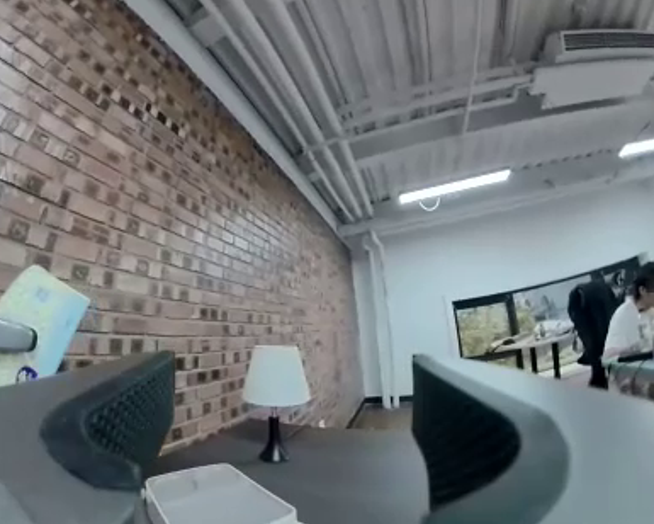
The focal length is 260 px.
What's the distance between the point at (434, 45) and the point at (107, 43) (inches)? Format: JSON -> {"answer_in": 79.4}
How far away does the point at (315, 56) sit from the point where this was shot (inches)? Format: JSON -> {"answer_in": 59.4}
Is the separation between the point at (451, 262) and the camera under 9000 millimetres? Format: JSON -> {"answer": true}
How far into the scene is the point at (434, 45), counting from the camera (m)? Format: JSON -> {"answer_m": 1.454}
